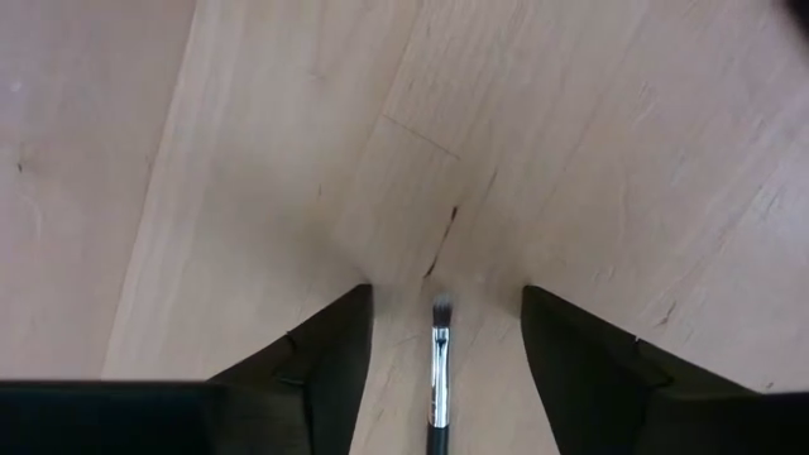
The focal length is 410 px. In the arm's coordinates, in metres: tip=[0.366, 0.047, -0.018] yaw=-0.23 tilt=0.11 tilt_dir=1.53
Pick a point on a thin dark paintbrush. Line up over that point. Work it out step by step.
Thin dark paintbrush: at (440, 367)
Where the gripper would land: (446, 302)
Gap right in the image: about -0.002 m
Gap up in the image: about -0.014 m
Image right, in the arm's axes = (cos(yaw), sin(yaw)) = (cos(-0.23), sin(-0.23)) = (0.974, -0.228)
Image up, in the arm's axes = (-sin(yaw), cos(yaw)) = (0.228, 0.974)
Move = gap right * image right + gap up * image up = -0.002 * (0.974, -0.228) + (-0.014) * (0.228, 0.974) = (-0.005, -0.013) m
Target = tip + move = (0.366, 0.047) + (-0.005, -0.013) = (0.361, 0.034) m
Distance to move = sqrt((-0.005)^2 + (-0.013)^2) = 0.014 m
Lined up already (within 0.02 m)? 0.014 < 0.02, so yes
